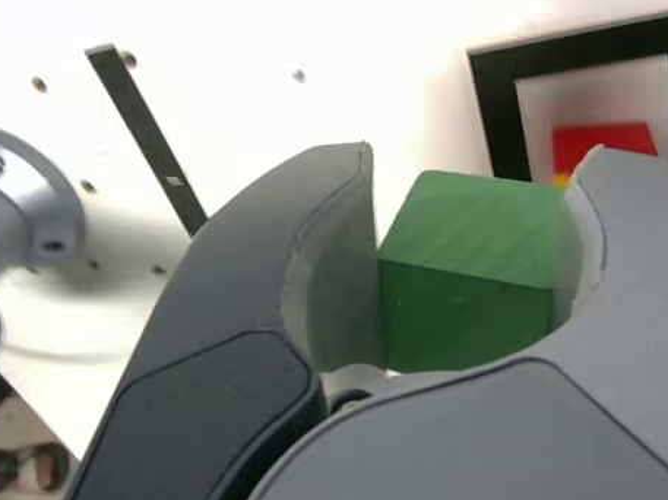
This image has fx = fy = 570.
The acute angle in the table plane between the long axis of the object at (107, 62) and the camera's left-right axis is 69 deg.
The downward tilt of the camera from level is 46 deg.
